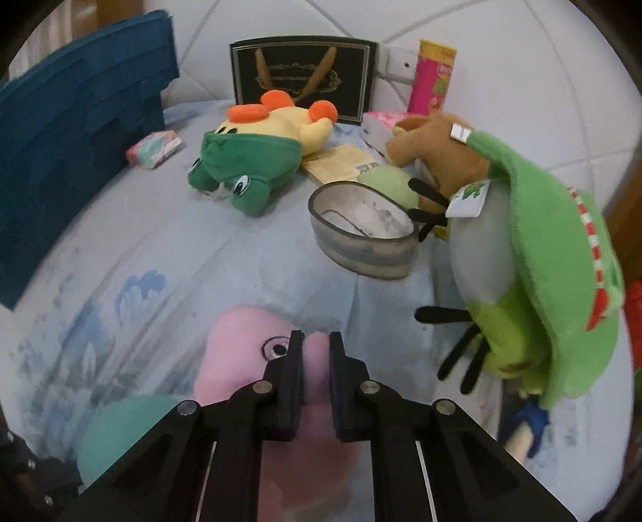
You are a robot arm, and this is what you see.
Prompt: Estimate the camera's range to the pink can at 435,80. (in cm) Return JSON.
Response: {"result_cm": 28.7}

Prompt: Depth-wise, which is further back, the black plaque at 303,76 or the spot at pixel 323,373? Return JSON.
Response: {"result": "black plaque at 303,76"}

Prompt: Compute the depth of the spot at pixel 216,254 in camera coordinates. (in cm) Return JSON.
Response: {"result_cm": 23.1}

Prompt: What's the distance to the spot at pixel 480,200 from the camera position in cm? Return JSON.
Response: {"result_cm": 10.7}

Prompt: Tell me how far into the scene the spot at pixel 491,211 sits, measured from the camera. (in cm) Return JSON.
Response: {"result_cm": 10.0}

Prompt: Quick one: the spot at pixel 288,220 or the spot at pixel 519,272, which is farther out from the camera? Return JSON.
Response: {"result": "spot at pixel 288,220"}

